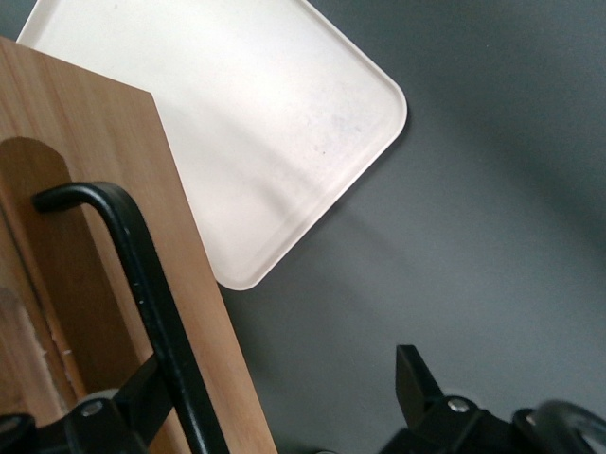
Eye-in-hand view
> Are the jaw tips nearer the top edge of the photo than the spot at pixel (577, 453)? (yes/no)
Yes.
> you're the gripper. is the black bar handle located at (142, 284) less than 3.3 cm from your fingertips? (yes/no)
No.
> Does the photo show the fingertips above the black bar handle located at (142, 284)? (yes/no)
No.
